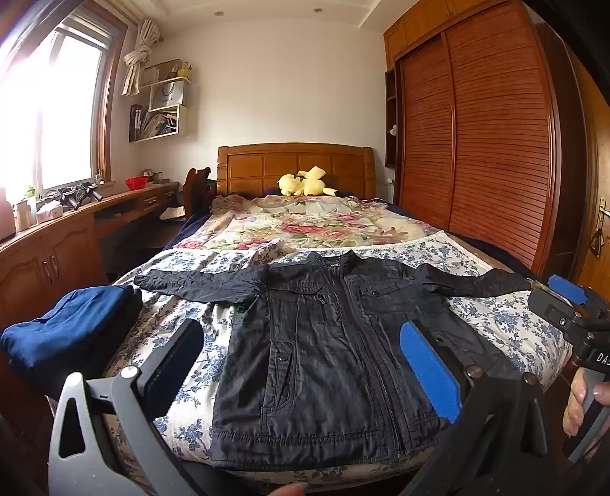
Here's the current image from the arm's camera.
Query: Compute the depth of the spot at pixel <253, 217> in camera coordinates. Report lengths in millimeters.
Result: 1436 mm
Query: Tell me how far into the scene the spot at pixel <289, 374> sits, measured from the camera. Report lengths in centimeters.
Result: 33 cm
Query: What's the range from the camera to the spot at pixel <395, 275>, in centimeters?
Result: 68 cm
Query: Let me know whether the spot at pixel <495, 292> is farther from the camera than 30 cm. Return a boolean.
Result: True
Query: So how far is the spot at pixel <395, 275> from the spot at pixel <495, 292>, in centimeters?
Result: 34 cm
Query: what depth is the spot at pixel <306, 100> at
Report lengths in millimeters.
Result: 1859 mm
